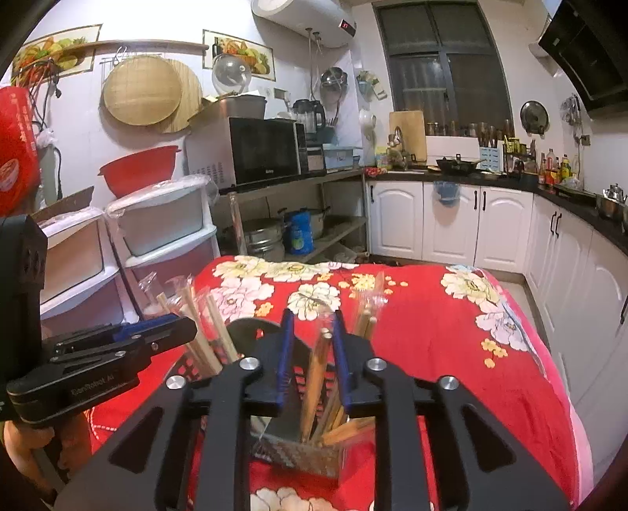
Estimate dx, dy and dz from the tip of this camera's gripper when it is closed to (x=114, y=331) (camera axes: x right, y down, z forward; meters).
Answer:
(-0.150, 0.019, 0.000)

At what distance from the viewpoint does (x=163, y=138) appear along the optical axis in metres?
0.807

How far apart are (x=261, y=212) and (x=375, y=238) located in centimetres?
90.6

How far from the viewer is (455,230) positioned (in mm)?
1452

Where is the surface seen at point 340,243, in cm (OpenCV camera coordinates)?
(18.6, -9.6, 156.1)

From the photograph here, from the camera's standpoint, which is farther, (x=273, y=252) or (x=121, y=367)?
(x=273, y=252)

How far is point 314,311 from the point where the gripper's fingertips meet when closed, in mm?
322

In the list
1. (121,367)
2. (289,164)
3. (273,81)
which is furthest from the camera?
(273,81)

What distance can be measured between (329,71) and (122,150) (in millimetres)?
1677

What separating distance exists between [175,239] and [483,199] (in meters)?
1.690

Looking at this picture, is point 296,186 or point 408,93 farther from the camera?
point 408,93

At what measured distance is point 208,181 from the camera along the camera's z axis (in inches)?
26.81

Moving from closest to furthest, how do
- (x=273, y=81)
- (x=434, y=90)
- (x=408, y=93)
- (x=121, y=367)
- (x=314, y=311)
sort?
(x=121, y=367), (x=314, y=311), (x=273, y=81), (x=434, y=90), (x=408, y=93)

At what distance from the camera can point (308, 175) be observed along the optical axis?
114.3 cm

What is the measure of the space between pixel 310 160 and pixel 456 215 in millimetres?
1040

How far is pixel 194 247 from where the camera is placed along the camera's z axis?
2.222 feet

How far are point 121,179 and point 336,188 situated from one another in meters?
1.535

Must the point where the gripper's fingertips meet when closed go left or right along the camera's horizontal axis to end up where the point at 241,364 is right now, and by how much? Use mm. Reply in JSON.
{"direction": "left", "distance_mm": 26}

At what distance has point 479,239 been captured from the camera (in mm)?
1371

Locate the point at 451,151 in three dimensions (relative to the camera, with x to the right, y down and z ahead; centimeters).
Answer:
(120.2, -91.4, 167.6)

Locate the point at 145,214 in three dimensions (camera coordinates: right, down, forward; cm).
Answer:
(-46.0, -12.2, 54.5)

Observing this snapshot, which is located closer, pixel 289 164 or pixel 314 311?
pixel 314 311

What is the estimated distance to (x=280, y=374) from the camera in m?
0.076

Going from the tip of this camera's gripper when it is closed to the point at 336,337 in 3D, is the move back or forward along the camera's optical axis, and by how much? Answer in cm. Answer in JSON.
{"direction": "back", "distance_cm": 3.0}

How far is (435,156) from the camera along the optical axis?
1772 millimetres

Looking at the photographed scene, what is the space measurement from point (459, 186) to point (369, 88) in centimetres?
123.8

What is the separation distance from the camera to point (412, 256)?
172.2 cm
